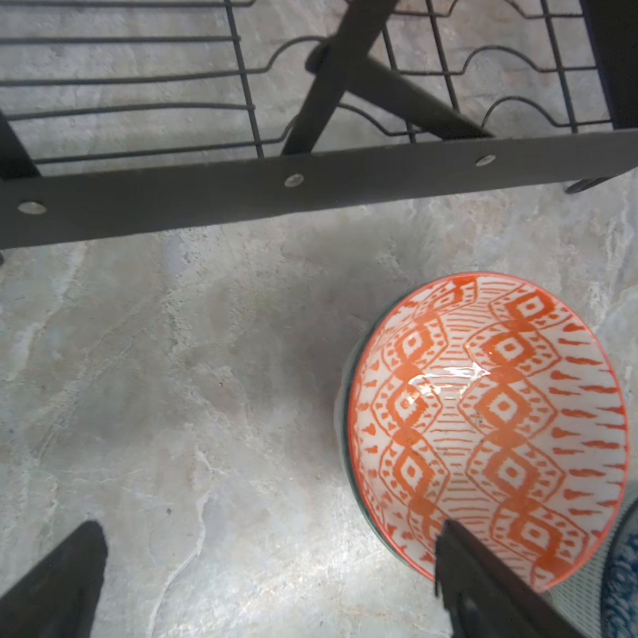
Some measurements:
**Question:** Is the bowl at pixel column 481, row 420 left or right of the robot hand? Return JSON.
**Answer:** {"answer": "right"}

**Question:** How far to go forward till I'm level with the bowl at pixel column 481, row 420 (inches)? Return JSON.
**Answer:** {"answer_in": 3.3}

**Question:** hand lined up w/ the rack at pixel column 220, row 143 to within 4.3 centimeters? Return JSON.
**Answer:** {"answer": false}

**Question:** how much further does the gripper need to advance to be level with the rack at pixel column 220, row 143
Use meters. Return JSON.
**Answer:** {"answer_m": 0.159}

